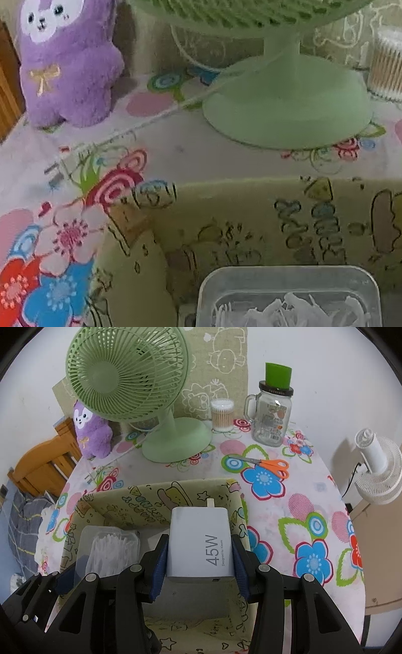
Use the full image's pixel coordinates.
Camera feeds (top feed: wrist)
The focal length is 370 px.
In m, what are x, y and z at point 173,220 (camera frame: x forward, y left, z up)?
(0.164, 0.012, -0.025)

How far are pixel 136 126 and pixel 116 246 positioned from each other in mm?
254

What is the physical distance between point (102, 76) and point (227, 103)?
140 millimetres

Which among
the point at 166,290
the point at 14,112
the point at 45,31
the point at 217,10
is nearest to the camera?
the point at 166,290

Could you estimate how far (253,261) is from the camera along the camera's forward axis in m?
0.18

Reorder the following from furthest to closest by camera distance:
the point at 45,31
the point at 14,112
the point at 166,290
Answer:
the point at 14,112 → the point at 45,31 → the point at 166,290

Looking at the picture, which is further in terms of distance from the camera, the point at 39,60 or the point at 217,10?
the point at 39,60

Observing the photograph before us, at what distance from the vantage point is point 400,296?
7.26 inches

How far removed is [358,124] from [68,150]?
294mm

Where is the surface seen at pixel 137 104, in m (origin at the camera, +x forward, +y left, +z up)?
(0.420, 0.075, 0.070)

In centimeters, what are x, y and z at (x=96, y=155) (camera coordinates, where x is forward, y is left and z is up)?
(36.2, 10.6, 1.4)

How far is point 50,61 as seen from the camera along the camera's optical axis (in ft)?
1.19

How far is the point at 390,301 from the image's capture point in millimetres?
184

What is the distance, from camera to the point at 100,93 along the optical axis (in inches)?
15.65

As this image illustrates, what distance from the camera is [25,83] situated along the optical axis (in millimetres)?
389

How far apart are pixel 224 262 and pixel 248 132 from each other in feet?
0.58

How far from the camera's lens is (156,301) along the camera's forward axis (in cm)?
16.7

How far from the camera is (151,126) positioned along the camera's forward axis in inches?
14.95

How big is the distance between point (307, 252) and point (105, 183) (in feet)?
0.69

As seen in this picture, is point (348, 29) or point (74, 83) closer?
point (74, 83)

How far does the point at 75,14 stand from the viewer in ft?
1.15

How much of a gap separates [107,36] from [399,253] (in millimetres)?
356

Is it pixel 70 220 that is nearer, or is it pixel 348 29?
pixel 70 220
